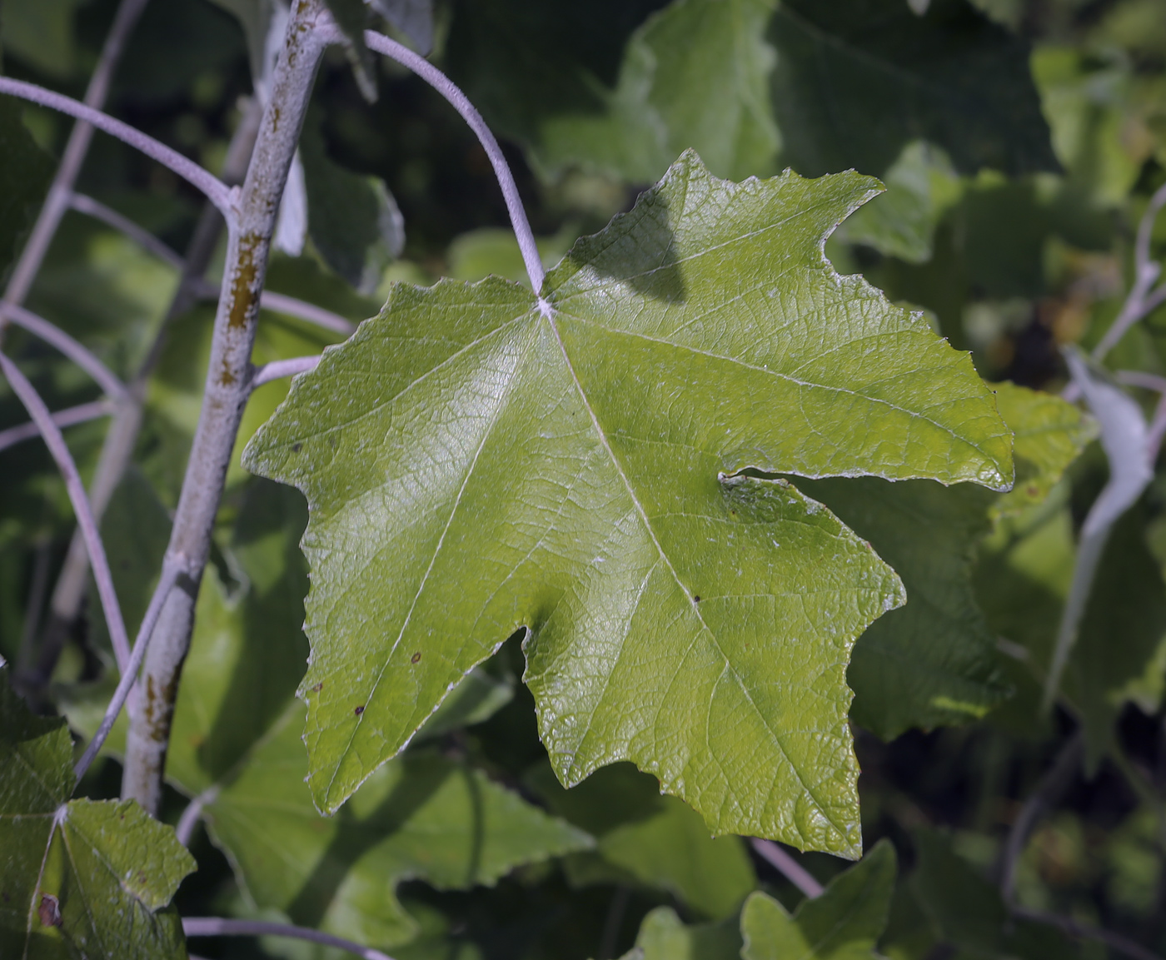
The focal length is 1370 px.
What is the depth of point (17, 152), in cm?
20.4
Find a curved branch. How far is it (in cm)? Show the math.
Position in the image: (478, 130)
Endpoints: (376, 32), (541, 290)
Apparent span = √((541 − 376)² + (290 − 32)²) = 306 px
Physical span ≈ 3.7 cm
Depth = focal length × physical span / apparent span = 1370 × 3.7 / 306 = 16.6 cm
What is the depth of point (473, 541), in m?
0.17
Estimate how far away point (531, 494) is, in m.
0.17
